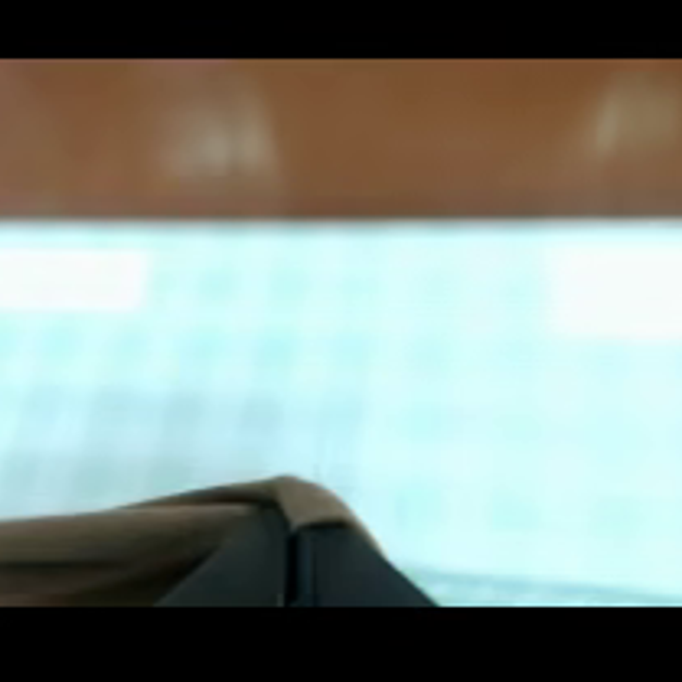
I want to know how far the surface at [621, 435] is from the camera. In cm, please. Reply in plain English. Answer: Its depth is about 67 cm.
Along the viewing direction, how far away is the surface at [677, 383] (cm)? Reply in plain English. Answer: Approximately 69 cm.
Between the surface at [598, 448] and the surface at [680, 230], which is at greater depth? Reply in plain English. Answer: That's the surface at [680, 230].
Estimate the true distance between the surface at [621, 435] and the surface at [611, 497]. In cm, please. Reply in plain English. Answer: ~6 cm
How far from the camera would you say the surface at [611, 497] is (cm)? Reply in plain English. Answer: It's roughly 64 cm from the lens.
